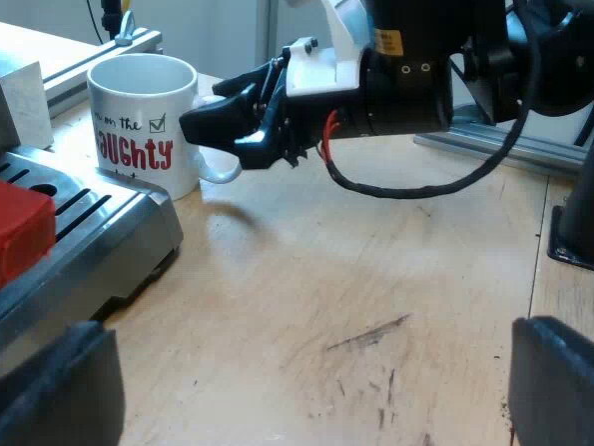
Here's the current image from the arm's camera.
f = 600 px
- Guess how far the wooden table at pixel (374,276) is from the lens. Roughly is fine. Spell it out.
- Forty-four centimetres
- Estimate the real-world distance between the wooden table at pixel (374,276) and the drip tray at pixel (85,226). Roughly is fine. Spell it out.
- Twenty centimetres
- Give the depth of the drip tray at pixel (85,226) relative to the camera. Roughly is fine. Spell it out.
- Thirty-six centimetres
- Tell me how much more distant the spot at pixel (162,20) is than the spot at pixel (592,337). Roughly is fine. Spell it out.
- One hundred eight centimetres
